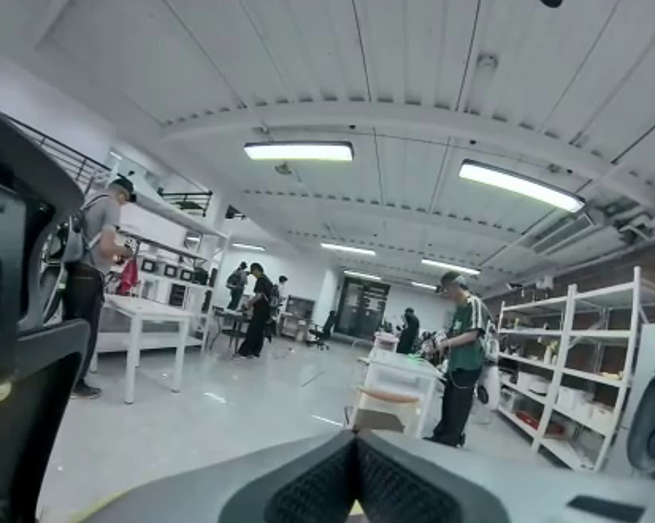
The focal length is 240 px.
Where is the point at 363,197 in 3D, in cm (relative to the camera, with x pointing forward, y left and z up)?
(379.5, -56.3, 102.5)

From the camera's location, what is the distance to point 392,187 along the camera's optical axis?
329.5 cm

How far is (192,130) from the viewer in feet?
8.506

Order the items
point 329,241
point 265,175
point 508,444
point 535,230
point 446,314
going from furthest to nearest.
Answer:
point 329,241 → point 446,314 → point 265,175 → point 535,230 → point 508,444

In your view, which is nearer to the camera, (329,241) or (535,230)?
(535,230)

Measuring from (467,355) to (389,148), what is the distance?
225.4 cm

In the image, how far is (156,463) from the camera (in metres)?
0.926

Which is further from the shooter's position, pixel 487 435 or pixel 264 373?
pixel 264 373

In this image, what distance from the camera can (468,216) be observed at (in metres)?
3.307

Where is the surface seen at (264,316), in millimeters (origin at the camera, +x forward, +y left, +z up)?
(3693, 1021, -848)

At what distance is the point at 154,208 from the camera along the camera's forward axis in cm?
279.5

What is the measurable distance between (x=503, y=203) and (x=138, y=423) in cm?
438.8

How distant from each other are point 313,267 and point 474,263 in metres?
3.347

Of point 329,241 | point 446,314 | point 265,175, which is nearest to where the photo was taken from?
point 265,175

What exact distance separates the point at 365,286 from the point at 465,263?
82.96 inches

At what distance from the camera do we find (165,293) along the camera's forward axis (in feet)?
16.972

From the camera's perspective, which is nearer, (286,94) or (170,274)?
(286,94)

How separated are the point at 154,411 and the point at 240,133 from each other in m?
3.081

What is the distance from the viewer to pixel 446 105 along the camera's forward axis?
1.784 m

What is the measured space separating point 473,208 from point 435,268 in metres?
1.662

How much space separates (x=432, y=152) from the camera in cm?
240.6

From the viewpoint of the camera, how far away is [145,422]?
4.171ft

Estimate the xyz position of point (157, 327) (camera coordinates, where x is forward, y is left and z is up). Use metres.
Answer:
(3.323, 2.732, -0.932)
